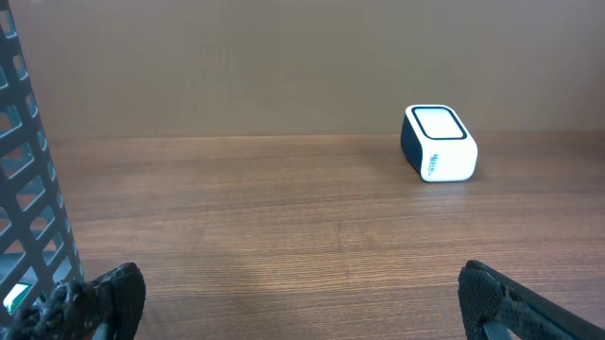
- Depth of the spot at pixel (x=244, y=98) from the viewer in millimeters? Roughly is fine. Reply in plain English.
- Estimated at 586 millimeters.
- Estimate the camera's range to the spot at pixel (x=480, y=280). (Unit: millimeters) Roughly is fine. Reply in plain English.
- Roughly 83 millimeters.
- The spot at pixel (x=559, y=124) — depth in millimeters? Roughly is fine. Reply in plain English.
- Roughly 673 millimeters.
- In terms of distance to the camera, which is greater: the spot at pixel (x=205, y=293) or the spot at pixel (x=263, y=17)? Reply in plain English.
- That would be the spot at pixel (x=263, y=17).
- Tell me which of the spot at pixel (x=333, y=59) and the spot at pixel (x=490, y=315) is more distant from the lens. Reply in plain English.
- Probably the spot at pixel (x=333, y=59).
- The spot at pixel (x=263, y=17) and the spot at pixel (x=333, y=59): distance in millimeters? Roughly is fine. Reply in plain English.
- Roughly 142 millimeters in a straight line.
